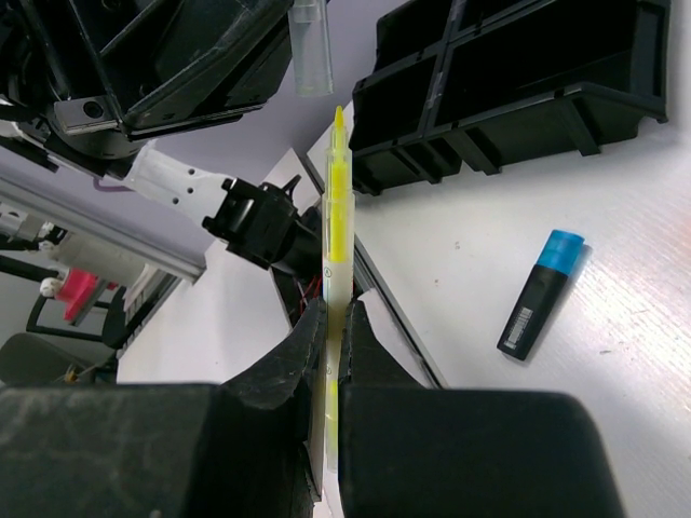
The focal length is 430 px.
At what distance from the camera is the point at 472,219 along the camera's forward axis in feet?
1.352

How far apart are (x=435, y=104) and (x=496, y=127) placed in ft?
0.230

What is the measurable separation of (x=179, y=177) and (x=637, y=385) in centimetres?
43.7

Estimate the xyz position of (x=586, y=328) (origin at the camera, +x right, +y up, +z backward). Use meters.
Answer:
(0.164, -0.051, -0.297)

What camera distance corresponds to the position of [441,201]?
452 millimetres

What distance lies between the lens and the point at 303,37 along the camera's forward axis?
4.08 inches

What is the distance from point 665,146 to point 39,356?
2.648 metres

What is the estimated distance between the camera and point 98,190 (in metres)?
0.683

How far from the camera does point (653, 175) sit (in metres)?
0.311

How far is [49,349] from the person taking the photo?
2165mm

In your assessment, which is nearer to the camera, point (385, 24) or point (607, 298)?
point (607, 298)

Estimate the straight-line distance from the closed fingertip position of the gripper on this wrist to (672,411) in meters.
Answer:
0.226

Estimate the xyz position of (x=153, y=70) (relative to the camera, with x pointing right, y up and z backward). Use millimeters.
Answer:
(-68, 63, -142)

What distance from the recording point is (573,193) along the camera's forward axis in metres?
0.349

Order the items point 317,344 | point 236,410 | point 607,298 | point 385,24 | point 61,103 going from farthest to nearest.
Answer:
1. point 385,24
2. point 607,298
3. point 61,103
4. point 317,344
5. point 236,410

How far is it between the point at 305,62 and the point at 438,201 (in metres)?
0.364

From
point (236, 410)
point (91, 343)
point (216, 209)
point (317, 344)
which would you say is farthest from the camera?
point (91, 343)

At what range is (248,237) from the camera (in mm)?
445

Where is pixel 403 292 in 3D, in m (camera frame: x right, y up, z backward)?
(0.049, -0.038, -0.433)

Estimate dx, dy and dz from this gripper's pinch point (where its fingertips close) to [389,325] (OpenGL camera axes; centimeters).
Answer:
(4.0, -5.0, -27.0)

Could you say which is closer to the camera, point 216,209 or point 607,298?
point 607,298

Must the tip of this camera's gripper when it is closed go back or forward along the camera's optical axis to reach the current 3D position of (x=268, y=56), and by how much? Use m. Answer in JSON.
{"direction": "back", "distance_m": 0.026}

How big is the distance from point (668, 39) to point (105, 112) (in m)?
0.426

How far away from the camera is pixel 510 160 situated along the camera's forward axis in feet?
1.320

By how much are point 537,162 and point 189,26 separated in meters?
0.343

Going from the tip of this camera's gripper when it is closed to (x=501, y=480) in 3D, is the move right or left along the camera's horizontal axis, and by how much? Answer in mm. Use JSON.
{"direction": "right", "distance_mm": 16}

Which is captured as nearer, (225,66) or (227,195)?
(225,66)
